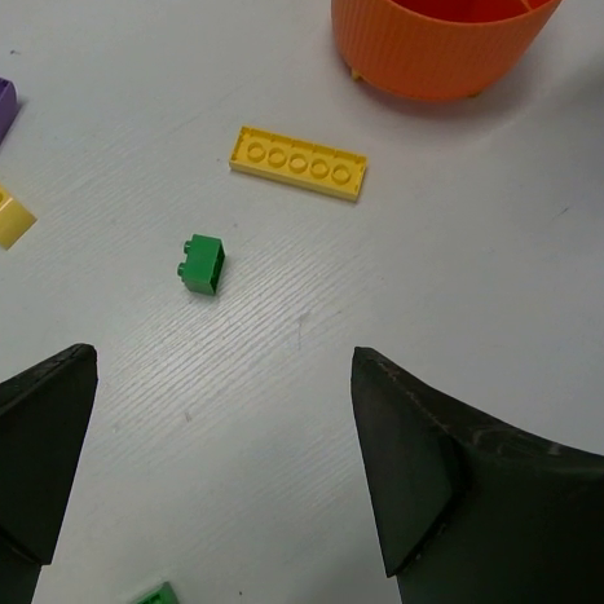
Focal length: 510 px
To place the yellow lego at column 331, row 171 at the small green lego at column 199, row 273, would a person move it down or up in the picture?
down
left or right: gripper position relative to the small green lego at column 199, row 273 in the image?
right
To end up at the small green lego at column 199, row 273, should the yellow lego at column 331, row 171 be nudged left or right?
left
